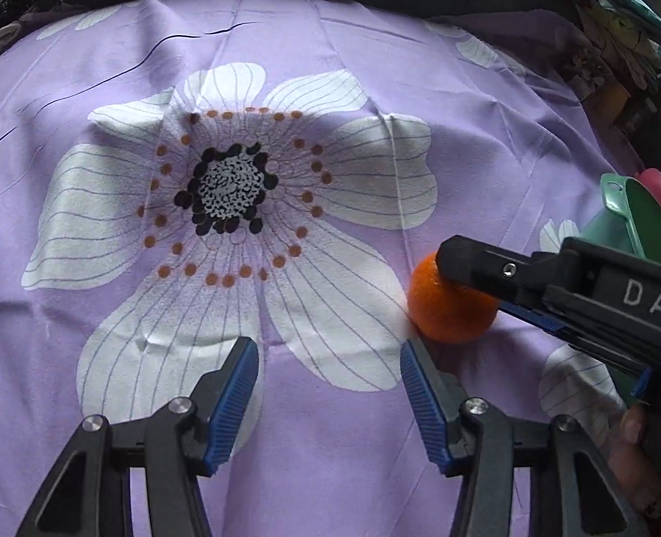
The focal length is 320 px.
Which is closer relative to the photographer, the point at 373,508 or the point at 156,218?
the point at 373,508

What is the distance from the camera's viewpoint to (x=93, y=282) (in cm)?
11.7

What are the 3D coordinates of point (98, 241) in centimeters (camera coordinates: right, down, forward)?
(-11.3, -1.3, 12.3)

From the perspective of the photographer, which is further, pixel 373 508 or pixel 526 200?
pixel 526 200

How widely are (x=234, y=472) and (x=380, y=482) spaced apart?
63mm

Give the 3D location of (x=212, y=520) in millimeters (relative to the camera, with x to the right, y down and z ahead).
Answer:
(-49, 104, 93)

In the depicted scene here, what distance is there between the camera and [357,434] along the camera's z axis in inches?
4.97

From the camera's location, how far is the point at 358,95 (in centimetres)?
18.1

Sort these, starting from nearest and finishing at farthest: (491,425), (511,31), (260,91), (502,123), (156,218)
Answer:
(491,425) → (156,218) → (260,91) → (502,123) → (511,31)

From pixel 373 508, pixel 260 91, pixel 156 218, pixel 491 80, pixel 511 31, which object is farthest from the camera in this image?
pixel 511 31

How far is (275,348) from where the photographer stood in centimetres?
13.6

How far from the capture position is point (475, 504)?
45mm

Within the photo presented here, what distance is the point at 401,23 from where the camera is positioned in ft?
1.036

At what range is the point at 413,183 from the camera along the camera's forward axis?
0.176m

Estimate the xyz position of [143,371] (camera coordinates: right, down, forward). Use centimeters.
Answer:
(-8.2, 4.6, 11.7)

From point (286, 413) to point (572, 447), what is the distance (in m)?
0.109

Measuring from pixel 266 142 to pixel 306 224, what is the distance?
49 mm

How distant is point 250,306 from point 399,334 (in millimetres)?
73

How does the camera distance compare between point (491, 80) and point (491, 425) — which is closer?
point (491, 425)

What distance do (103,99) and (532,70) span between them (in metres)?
0.591

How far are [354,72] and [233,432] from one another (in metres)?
0.261

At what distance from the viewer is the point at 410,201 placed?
17.5 cm

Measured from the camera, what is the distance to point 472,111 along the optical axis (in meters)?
0.245
